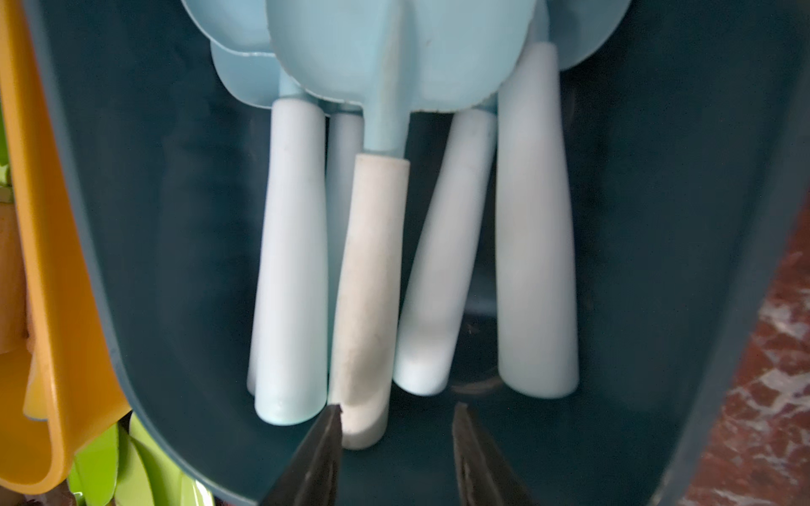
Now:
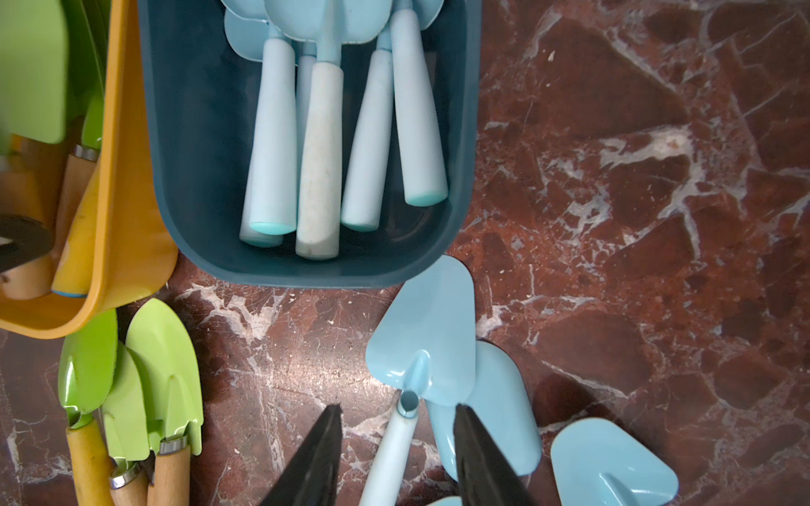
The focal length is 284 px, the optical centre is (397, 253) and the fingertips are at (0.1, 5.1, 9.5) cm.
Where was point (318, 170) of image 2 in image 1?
[362, 336]
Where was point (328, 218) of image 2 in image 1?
[375, 399]
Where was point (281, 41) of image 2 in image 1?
[301, 103]
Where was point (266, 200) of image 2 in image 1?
[278, 384]
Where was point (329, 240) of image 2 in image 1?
[375, 425]
